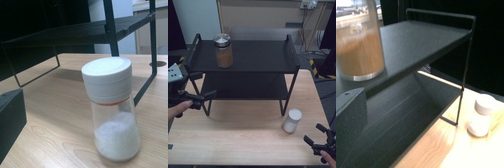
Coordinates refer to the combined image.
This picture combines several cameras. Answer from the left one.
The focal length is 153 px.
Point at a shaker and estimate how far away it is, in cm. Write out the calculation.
Location: (113, 108)
Edges: (92, 112), (134, 107)
Span in the image = √((134 - 92)² + (112 - 107)²) = 42 px
Real span ≈ 5.2 cm
Depth = focal length · real span / span in the image = 153 · 5.2 / 42 = 18.9 cm
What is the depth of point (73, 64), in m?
0.66
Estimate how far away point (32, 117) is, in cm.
36.0
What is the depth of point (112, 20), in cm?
21.3
